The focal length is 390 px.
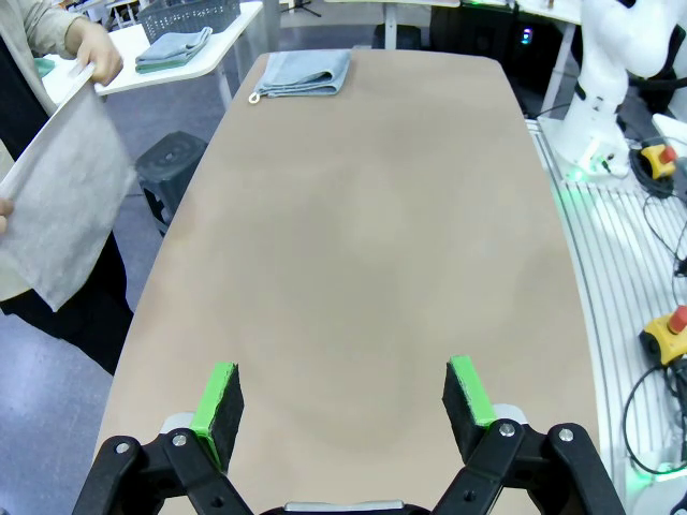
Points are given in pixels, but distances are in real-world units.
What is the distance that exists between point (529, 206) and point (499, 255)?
116 millimetres

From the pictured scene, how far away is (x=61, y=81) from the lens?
1015 mm

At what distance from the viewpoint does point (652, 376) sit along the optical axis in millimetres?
507

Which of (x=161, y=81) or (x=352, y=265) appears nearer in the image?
(x=352, y=265)

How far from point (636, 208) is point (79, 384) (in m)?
1.981

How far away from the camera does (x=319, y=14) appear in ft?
10.292

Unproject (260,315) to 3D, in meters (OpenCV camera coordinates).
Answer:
(-0.101, 0.062, 0.470)

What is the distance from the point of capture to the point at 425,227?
0.533 metres

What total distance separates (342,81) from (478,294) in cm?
52.6

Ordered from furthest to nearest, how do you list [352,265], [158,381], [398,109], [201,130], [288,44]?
[288,44]
[201,130]
[398,109]
[352,265]
[158,381]

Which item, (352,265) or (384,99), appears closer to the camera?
(352,265)

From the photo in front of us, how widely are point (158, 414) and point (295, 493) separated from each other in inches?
7.29

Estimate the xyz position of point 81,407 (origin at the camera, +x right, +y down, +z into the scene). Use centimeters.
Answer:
(-106.3, 57.6, 126.1)

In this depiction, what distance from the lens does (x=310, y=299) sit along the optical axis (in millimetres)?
479

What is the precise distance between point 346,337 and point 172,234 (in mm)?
313

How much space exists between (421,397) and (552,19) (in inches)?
96.01

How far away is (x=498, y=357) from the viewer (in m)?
0.422

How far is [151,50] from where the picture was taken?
2.925 ft

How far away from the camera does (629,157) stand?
0.791 metres

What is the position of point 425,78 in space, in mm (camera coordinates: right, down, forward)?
(180, -404, 765)

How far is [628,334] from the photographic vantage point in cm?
55.9

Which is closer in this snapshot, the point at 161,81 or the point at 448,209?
the point at 448,209

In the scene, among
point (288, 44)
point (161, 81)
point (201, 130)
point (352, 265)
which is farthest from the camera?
point (288, 44)
